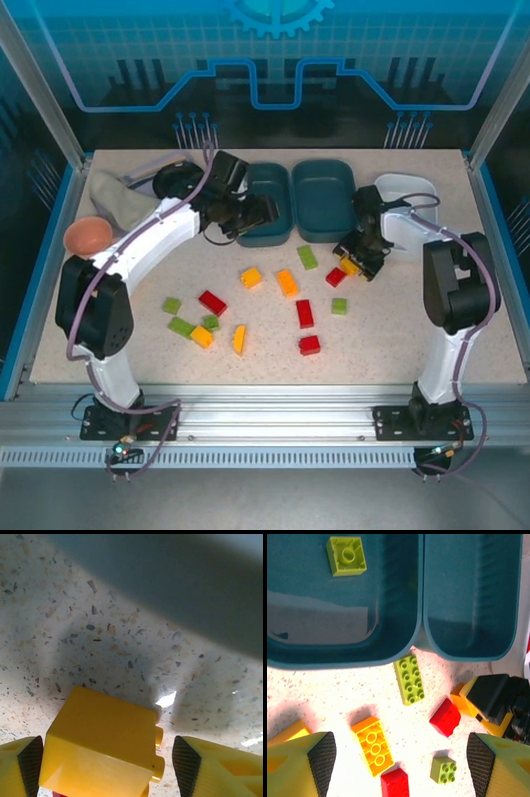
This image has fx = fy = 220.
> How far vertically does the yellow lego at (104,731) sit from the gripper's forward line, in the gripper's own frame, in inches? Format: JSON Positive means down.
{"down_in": -0.7}
